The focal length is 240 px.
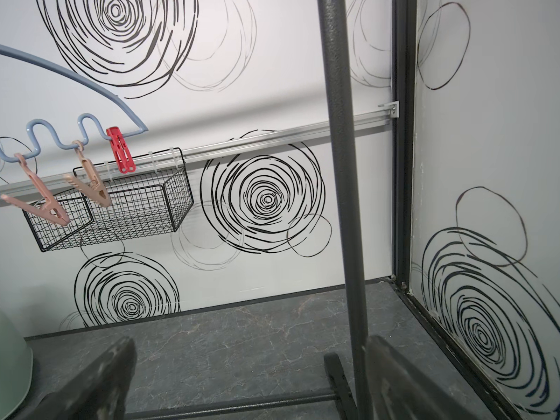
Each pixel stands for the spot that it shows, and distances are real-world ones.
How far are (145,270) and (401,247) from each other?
0.69 metres

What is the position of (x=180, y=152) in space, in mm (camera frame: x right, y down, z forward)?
(-227, -122, 504)

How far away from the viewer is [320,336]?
0.51 meters

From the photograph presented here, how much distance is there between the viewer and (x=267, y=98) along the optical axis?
0.52 metres

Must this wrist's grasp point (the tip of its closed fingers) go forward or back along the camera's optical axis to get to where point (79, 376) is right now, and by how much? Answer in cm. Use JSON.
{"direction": "back", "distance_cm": 3.2}

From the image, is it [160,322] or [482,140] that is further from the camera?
[160,322]

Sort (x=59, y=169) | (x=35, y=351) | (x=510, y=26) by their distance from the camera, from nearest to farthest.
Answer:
(x=510, y=26) < (x=59, y=169) < (x=35, y=351)

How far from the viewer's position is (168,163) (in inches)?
20.11

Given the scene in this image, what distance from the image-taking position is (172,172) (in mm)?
524

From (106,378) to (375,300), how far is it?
605 mm

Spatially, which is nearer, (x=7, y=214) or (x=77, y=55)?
(x=77, y=55)

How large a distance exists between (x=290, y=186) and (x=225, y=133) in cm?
20.1

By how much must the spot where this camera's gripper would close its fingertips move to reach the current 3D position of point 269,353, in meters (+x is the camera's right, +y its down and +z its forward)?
(-0.014, 0.229, 0.396)

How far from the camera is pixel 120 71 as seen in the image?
0.46 m

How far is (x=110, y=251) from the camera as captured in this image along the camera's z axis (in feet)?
2.00

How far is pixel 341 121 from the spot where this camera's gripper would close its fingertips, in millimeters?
138

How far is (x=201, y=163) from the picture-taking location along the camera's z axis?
559 mm

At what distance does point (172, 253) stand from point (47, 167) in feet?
1.19

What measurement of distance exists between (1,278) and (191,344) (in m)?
0.62

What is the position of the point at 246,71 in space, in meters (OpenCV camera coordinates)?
(-0.073, -0.275, 0.493)

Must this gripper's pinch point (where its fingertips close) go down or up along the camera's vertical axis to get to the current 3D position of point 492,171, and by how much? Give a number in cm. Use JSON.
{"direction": "up", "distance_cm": 10.2}

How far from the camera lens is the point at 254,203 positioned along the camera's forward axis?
2.013 ft

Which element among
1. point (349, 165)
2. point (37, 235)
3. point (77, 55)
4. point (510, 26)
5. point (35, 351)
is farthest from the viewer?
point (35, 351)

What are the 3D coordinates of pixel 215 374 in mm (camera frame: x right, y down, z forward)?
(-133, 309, 460)

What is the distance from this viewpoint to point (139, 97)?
48.2 cm

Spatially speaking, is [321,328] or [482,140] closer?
[482,140]

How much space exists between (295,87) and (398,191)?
1.064 ft
